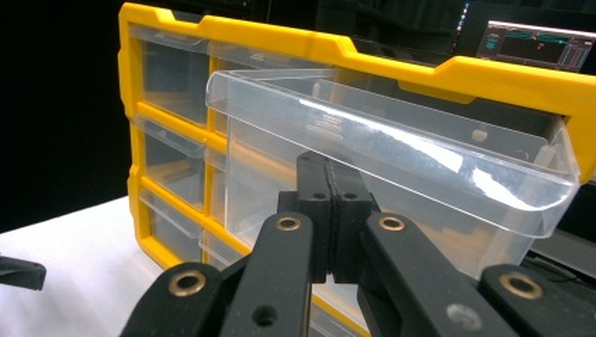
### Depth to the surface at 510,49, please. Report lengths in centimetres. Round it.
The surface at 510,49 lies at roughly 114cm from the camera.

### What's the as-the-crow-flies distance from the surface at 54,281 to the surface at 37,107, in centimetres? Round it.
A string stretched from the surface at 54,281 to the surface at 37,107 would measure 82cm.

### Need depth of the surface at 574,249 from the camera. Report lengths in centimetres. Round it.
The surface at 574,249 is at a depth of 132cm.

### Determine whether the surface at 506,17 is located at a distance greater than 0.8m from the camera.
Yes

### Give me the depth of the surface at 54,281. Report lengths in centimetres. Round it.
From the lens, the surface at 54,281 is about 36cm away.

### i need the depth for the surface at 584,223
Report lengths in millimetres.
From the viewpoint of this photo, the surface at 584,223 is 1293mm away.

